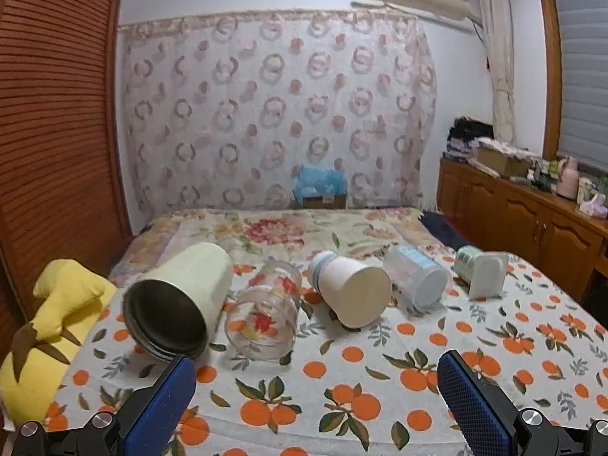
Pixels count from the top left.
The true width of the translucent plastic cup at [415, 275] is 5 centimeters.
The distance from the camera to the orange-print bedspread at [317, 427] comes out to 21 centimeters.
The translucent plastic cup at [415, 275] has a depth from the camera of 33 centimeters.
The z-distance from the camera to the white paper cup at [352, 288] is 29 centimeters.
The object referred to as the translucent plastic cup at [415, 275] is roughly 9 centimeters long.
